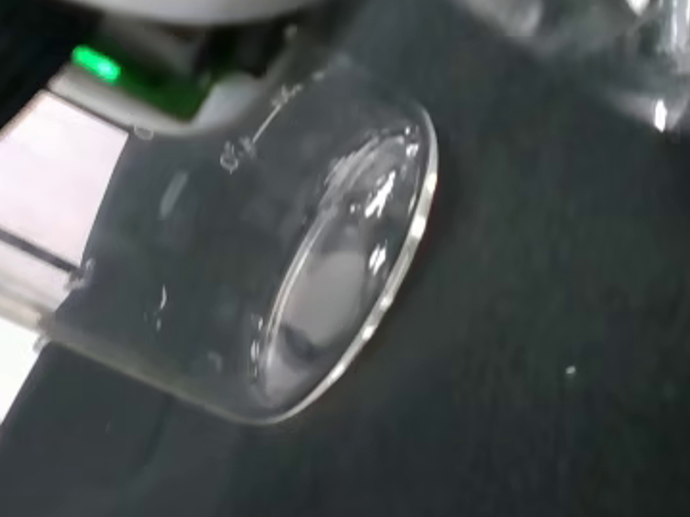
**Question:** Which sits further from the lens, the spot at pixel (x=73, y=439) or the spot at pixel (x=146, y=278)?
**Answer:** The spot at pixel (x=73, y=439).

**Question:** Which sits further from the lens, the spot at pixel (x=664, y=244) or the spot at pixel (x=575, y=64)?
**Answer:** The spot at pixel (x=575, y=64).

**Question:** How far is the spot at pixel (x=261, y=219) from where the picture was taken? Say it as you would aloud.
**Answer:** Eighteen centimetres.

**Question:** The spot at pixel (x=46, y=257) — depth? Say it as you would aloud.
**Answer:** Seventeen centimetres.

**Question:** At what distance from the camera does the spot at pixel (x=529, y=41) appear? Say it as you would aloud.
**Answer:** Seventeen centimetres.

